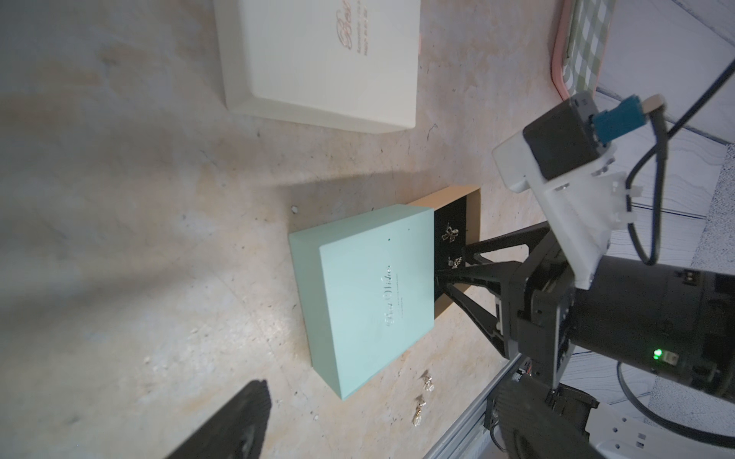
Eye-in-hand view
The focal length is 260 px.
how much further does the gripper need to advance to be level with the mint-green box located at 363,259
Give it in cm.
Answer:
6.0
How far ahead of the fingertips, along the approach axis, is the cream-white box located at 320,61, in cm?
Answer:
6.5
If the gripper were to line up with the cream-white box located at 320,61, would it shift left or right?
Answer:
left
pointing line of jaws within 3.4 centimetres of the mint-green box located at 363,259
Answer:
yep
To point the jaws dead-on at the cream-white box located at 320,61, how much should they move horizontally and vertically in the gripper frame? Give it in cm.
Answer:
2.3 to the left, then 10.3 up
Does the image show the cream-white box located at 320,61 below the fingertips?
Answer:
nope
